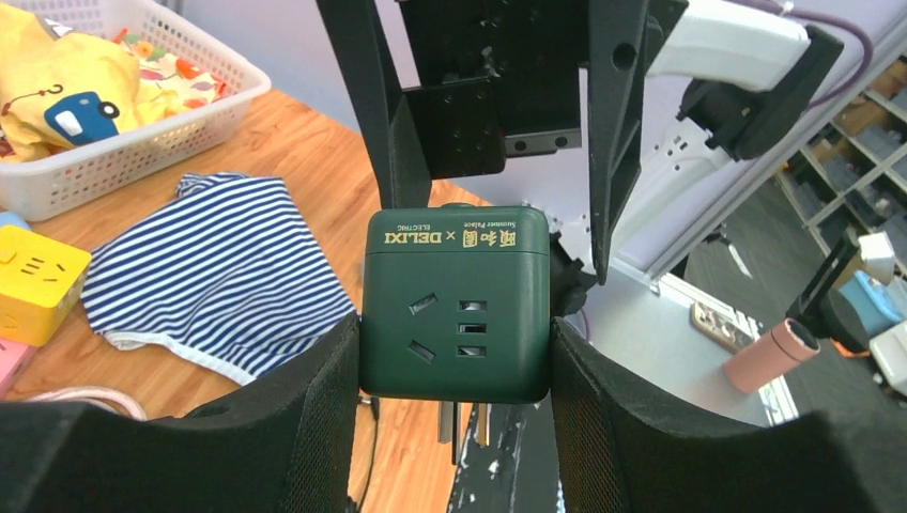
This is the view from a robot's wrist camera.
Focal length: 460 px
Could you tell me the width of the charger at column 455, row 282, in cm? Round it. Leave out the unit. 5
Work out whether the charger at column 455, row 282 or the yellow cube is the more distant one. yellow cube
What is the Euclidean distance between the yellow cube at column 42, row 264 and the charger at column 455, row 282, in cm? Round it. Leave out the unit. 38
